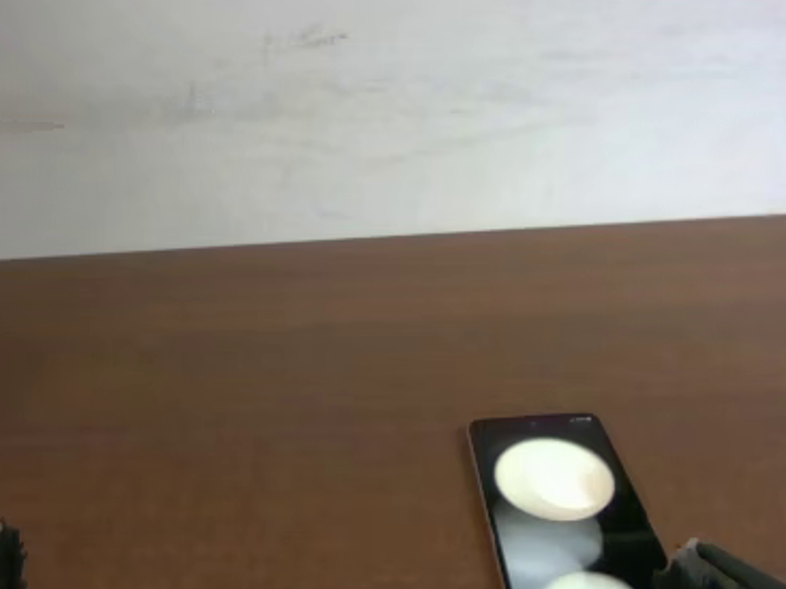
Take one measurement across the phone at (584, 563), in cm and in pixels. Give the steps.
Real size: about 7.1 cm
Edges: (504, 583), (660, 545)
Size in the image = sqrt((660 - 504)^2 + (583 - 545)^2) = 161 px
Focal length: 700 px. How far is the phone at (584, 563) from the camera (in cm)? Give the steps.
Depth = focal length * real size / size in the image = 700 * 7.1 / 161 = 30.9 cm
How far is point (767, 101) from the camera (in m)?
0.552
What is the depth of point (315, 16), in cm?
53.0
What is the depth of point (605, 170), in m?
0.584
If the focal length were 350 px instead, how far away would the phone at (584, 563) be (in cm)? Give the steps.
Depth = focal length * real size / size in the image = 350 * 7.1 / 161 = 15.4 cm
